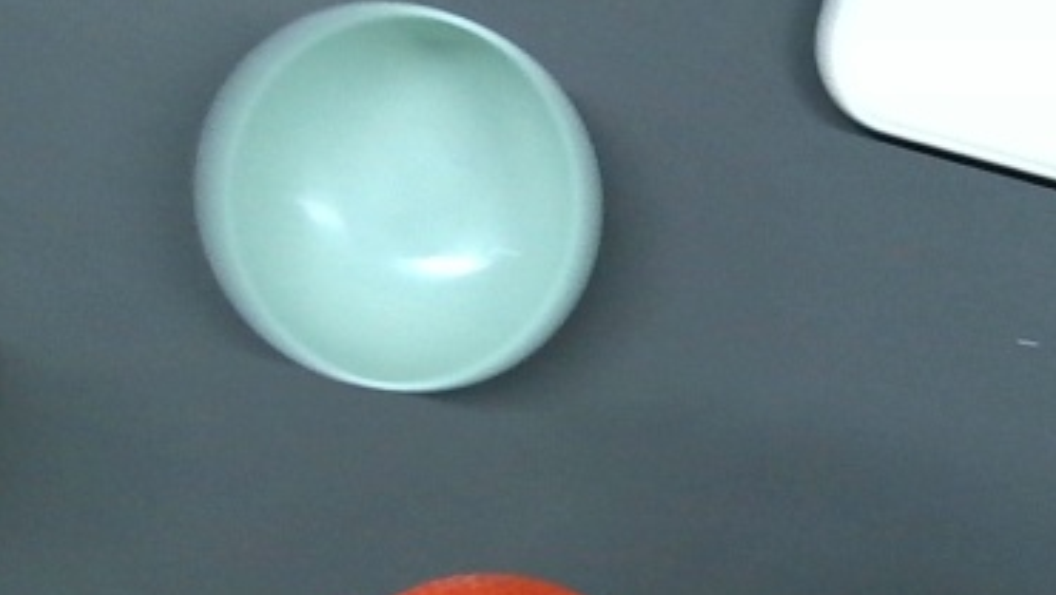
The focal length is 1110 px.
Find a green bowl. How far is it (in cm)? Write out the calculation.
Location: (394, 169)
Opposite edges: (197, 197), (599, 197)
Size in the image = 599 - 197 = 402 px
Actual size ~ 14.4 cm
Depth = focal length * actual size / size in the image = 1110 * 14.4 / 402 = 39.8 cm
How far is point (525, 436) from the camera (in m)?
0.470
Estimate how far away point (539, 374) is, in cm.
46.3
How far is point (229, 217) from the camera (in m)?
0.399
